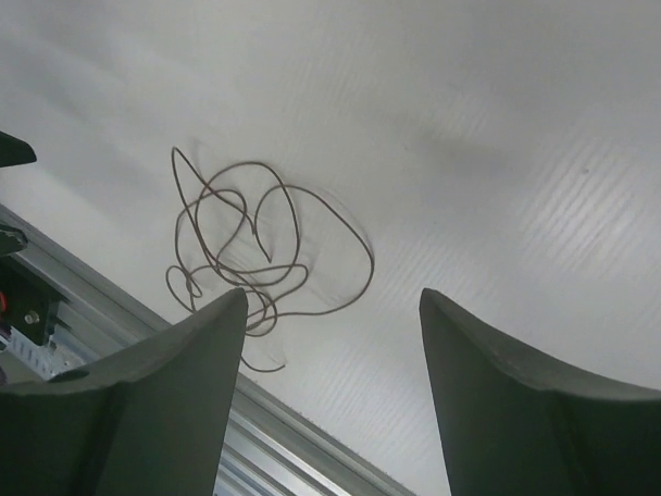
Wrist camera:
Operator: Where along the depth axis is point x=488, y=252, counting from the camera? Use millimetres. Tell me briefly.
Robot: In camera coordinates, point x=488, y=252 has a depth of 256 millimetres.
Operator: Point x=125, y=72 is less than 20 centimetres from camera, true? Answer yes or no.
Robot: No
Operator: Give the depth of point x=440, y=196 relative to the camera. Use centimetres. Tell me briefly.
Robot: In camera coordinates, point x=440, y=196 has a depth of 25.8 centimetres.
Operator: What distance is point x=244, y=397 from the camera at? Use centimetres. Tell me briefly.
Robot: Relative to the camera, point x=244, y=397 sits at a depth of 36.1 centimetres.
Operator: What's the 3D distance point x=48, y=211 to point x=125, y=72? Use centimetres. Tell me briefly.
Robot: The Euclidean distance from point x=48, y=211 to point x=125, y=72 measures 16.0 centimetres.
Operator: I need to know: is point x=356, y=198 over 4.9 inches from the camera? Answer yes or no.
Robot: Yes
